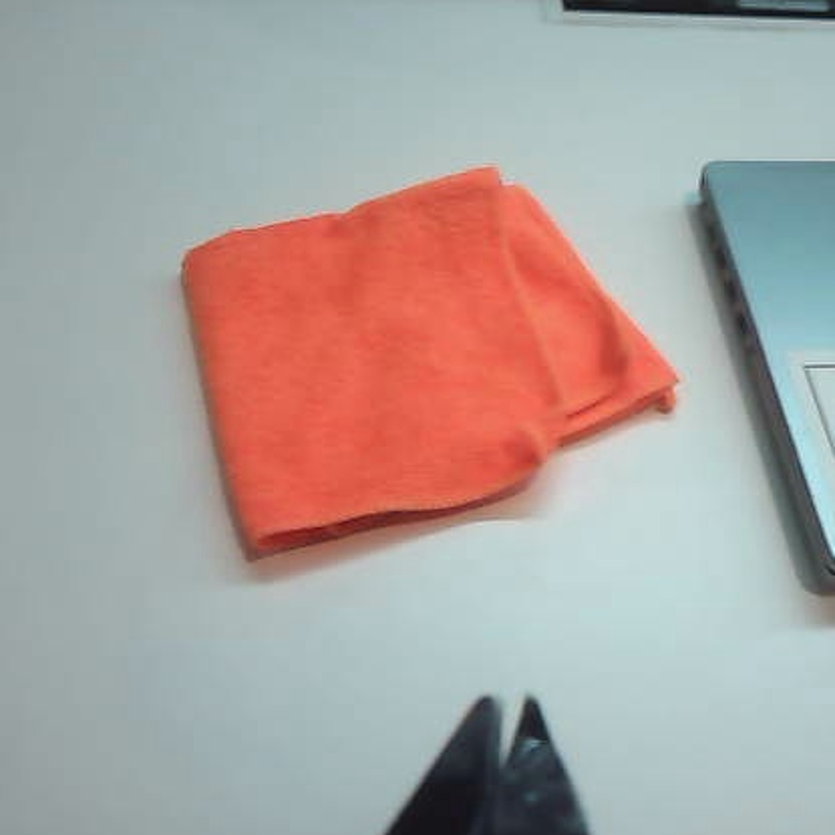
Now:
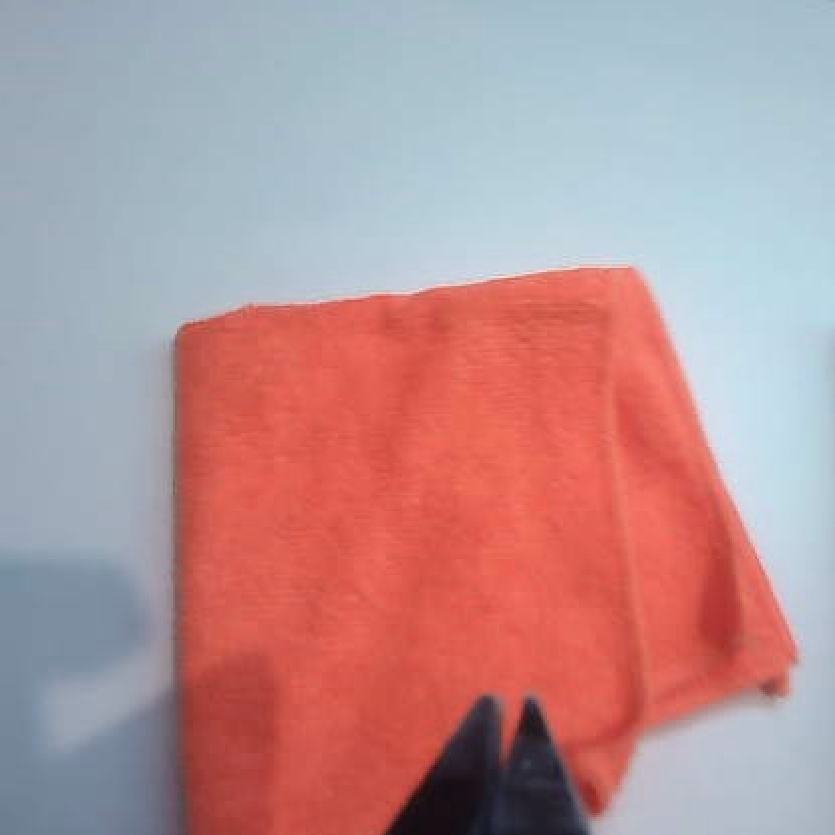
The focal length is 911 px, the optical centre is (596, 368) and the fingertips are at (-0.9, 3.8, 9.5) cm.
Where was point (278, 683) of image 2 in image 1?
[291, 435]
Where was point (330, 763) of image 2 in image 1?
[337, 469]
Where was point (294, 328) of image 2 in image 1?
[266, 239]
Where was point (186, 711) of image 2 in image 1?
[226, 456]
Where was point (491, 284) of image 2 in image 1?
[405, 190]
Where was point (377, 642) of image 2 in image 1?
[360, 405]
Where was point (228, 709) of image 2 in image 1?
[257, 450]
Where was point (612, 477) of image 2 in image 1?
[516, 292]
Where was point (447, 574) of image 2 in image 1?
[405, 362]
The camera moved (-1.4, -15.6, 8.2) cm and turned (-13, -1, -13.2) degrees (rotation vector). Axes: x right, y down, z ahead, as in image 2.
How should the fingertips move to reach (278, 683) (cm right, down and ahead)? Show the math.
In image 1: (291, 435)
Lens distortion: small
Without the rotation = (291, 435) rotated by (13, 1, 13.2) degrees = (320, 158)
Shift in y = 158 - 683 = -525 px
Pixels from centre = 158 - 368 = -210 px
Depth = (focal length * move down - pixels from centre * move ahead) / shift = (911 * (-15.6) - (-210) * 8.2) / (-525) = (-14211.6 - (-1722)) / (-525) = -12489.6 / (-525) = 23.8 cm
Right of the camera = (x - centre x) * depth / focal length = (278 - 596) * 23.8 / 911 = -8.3 cm
Down from the camera = (y - centre y) * depth / focal length = (683 - 368) * 23.8 / 911 = 8.2 cm
From the fingertips = (right, down, depth) - fingertips = (-8.3, 8.2, 23.8) - (-0.9, 3.8, 9.5) = (-7.4, 4.4, 14.3) cm
If I closed now, would that point be between the fingertips? no
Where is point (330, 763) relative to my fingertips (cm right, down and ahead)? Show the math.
In image 1: (337, 469)
Lens distortion: small
Without the rotation = (337, 469) rotated by (13, 1, 13.2) degrees = (360, 203)
Shift in y = 203 - 763 = -560 px
Pixels from centre = 203 - 368 = -165 px
Depth = (focal length * move down - pixels from centre * move ahead) / shift = (911 * (-15.6) - (-165) * 8.2) / (-560) = (-14211.6 - (-1353)) / (-560) = -12858.6 / (-560) = 23.0 cm
Right of the camera = (x - centre x) * depth / focal length = (330 - 596) * 23.0 / 911 = -6.7 cm
Down from the camera = (y - centre y) * depth / focal length = (763 - 368) * 23.0 / 911 = 10.0 cm
From the fingertips = (right, down, depth) - fingertips = (-6.7, 10.0, 23.0) - (-0.9, 3.8, 9.5) = (-5.8, 6.2, 13.5) cm
If I closed now, would that point be between the fingertips? no
